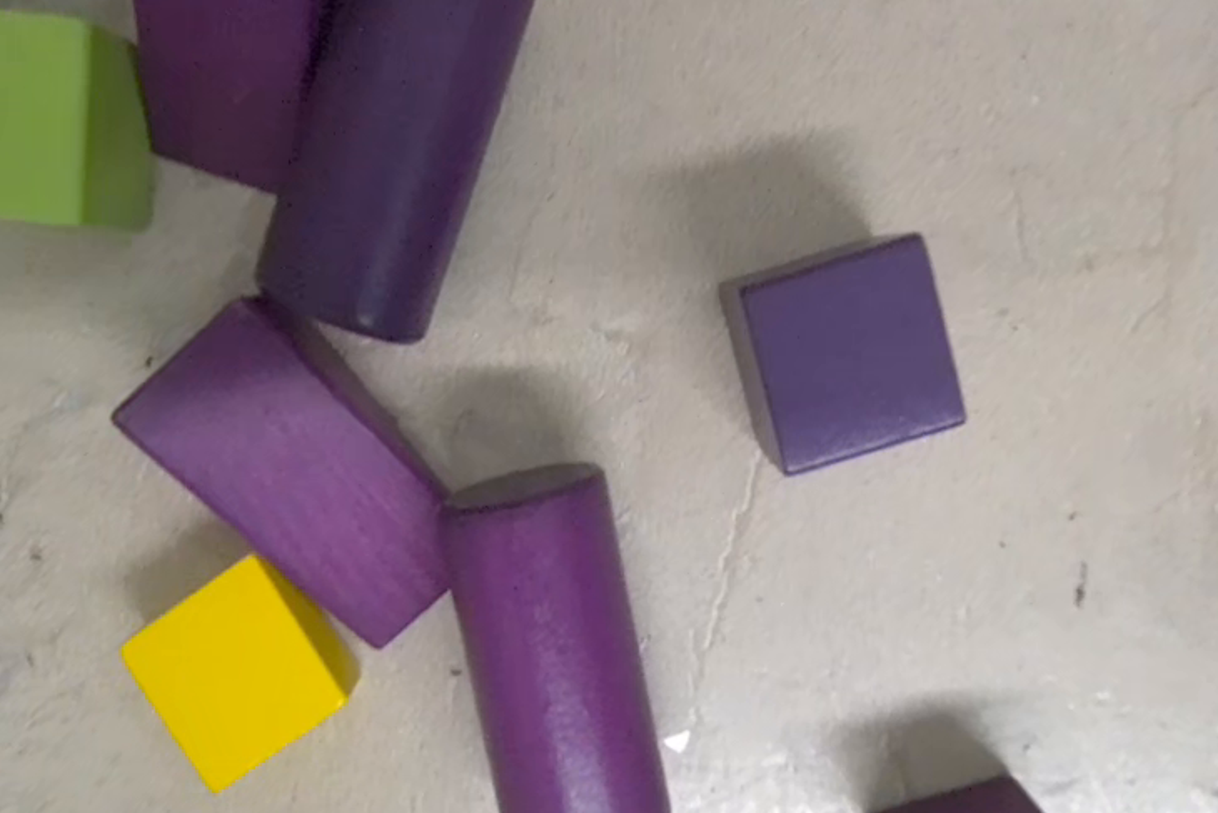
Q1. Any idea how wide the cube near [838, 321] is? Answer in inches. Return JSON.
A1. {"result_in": 1.3}

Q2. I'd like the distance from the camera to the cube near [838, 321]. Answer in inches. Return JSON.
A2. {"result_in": 6.9}

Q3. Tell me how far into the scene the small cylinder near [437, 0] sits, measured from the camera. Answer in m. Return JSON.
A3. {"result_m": 0.172}

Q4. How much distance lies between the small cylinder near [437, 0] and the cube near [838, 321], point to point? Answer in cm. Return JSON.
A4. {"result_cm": 7.7}

